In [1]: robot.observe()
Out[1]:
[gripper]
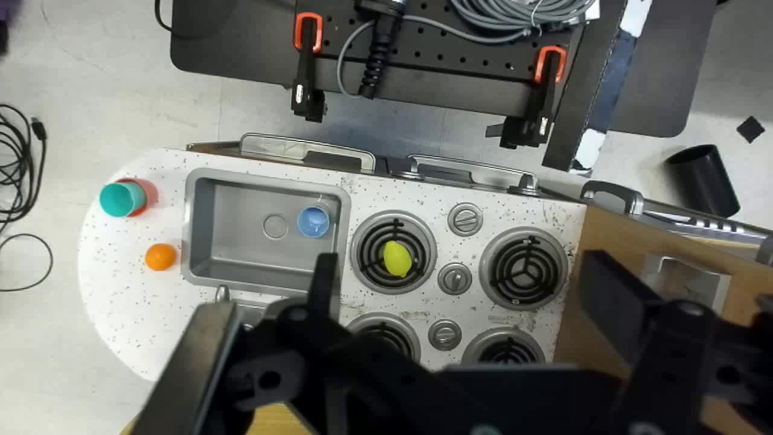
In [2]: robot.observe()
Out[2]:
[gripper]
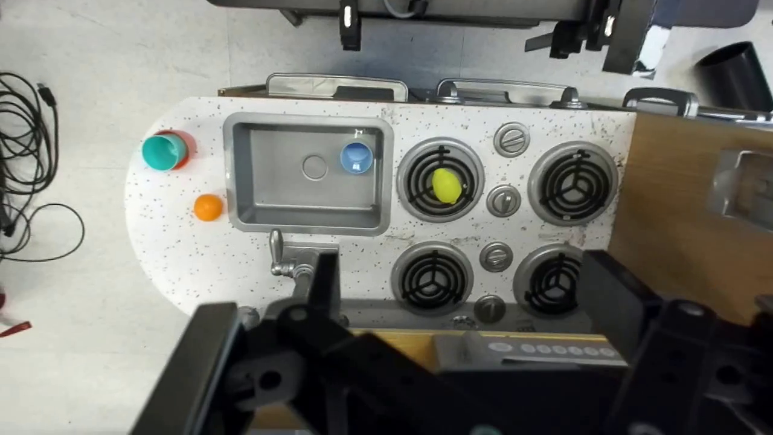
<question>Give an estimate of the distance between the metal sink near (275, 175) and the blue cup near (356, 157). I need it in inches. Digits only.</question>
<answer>6.2</answer>
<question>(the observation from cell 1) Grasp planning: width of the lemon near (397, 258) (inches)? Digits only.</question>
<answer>1.8</answer>
